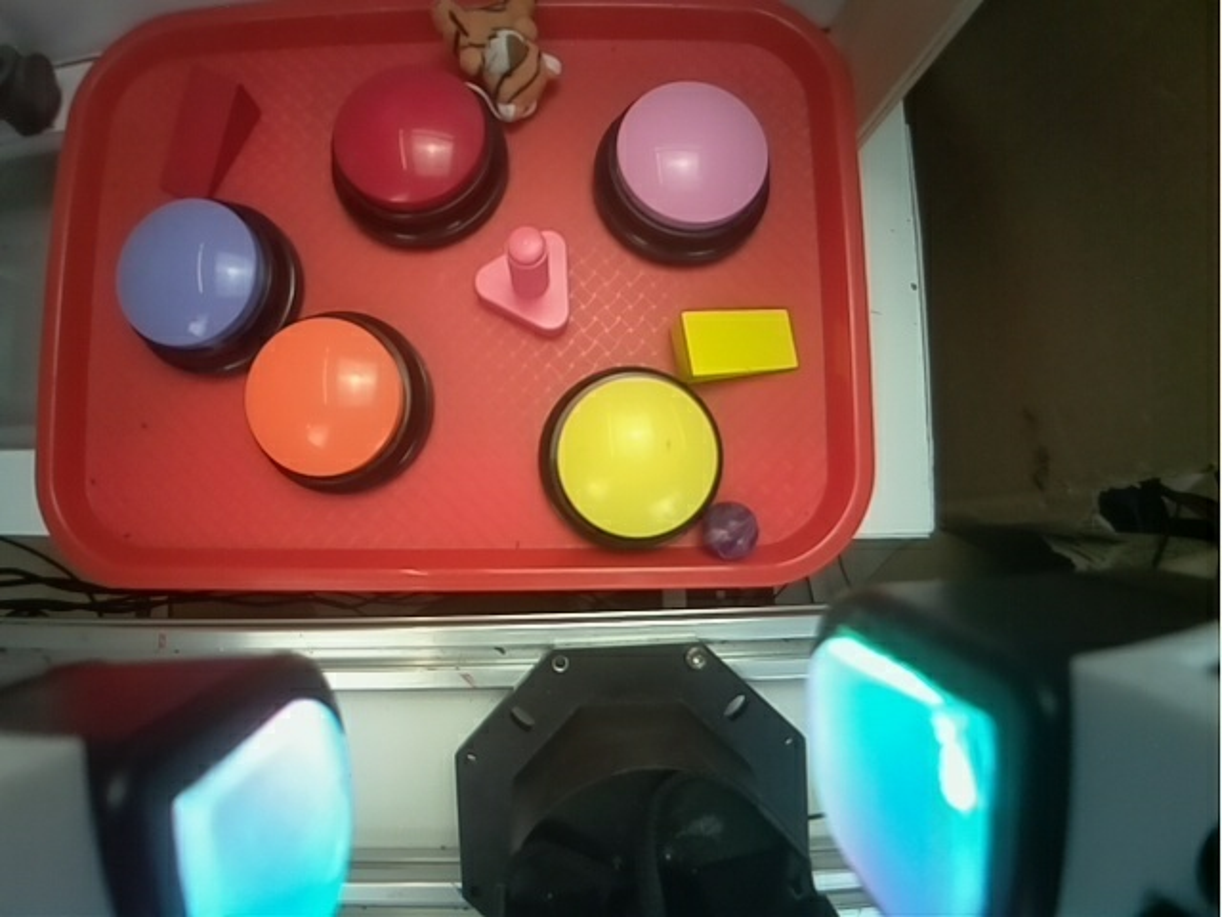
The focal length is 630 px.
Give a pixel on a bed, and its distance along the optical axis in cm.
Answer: I don't see a bed.
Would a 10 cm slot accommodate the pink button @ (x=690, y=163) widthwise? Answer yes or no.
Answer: Yes.
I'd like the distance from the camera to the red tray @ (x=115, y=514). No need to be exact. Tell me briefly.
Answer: Around 30 cm.
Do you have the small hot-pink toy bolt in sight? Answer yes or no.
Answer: Yes.
